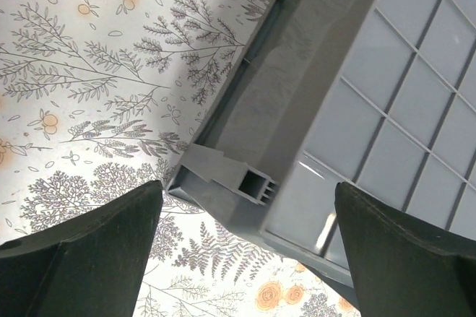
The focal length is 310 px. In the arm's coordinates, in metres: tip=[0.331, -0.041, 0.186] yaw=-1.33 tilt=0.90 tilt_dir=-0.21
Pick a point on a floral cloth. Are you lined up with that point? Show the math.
Floral cloth: pixel (93, 53)
Spot straight below the gripper: (163, 150)
Offset right in the image ~ -0.059 m
Offset up in the image ~ 0.088 m
Image right, in the arm's axes = (cos(yaw), sin(yaw)) = (cos(-1.33), sin(-1.33)) = (0.238, -0.971)
Image up, in the arm's axes = (-sin(yaw), cos(yaw)) = (0.971, 0.238)
Move = offset right * image right + offset up * image up = -0.059 * (0.238, -0.971) + 0.088 * (0.971, 0.238) = (0.071, 0.078) m
New position = tip + move = (0.331, -0.041) + (0.071, 0.078) = (0.402, 0.037) m
Distance to move = sqrt(0.071**2 + 0.078**2) = 0.105 m
Lined up (within 0.02 m)? 0.105 >= 0.02, so no
